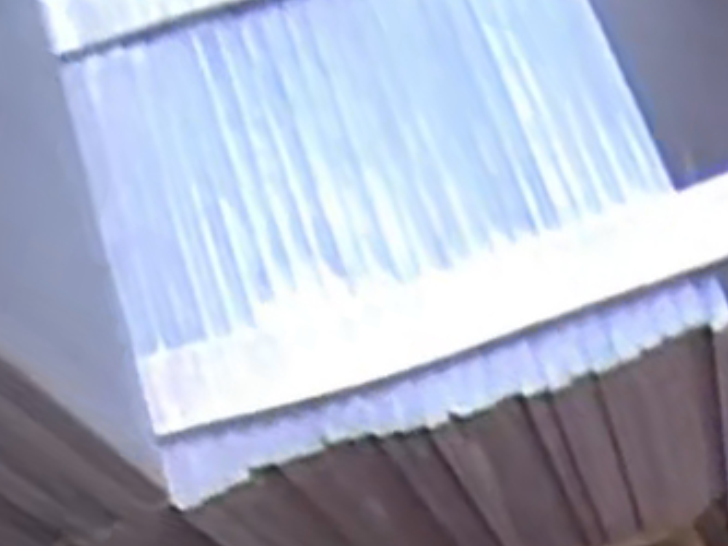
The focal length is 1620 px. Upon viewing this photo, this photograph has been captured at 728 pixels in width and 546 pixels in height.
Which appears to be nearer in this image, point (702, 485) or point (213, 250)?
point (213, 250)

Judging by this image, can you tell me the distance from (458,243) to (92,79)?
0.193m

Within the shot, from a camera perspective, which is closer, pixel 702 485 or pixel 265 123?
pixel 265 123

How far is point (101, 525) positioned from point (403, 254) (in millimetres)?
175

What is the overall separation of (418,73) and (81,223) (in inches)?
6.98

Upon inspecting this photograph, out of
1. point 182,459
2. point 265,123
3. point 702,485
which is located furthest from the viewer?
point 702,485

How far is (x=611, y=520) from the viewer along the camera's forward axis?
91.6 cm

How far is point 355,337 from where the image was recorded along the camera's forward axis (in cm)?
69.8

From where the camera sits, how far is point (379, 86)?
0.756 m

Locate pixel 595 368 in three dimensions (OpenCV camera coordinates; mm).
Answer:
(99, 40, 685)

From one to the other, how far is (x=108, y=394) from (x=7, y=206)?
79 mm

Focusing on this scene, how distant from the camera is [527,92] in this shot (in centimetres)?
75.0

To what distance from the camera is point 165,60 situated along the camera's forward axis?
2.552ft

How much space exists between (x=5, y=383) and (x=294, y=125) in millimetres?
257

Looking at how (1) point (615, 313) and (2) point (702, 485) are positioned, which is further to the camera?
(2) point (702, 485)

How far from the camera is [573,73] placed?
747 millimetres

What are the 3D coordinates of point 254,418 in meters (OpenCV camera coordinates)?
(-0.046, 0.061, 0.682)

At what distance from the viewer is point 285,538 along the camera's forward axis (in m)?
0.754

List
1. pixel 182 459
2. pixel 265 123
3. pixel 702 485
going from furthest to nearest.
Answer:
1. pixel 702 485
2. pixel 265 123
3. pixel 182 459

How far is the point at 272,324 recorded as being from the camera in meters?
0.707

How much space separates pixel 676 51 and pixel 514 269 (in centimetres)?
67.2

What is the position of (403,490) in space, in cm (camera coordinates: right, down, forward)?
(1.9, 10.2, 76.1)

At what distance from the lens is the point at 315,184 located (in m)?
0.747
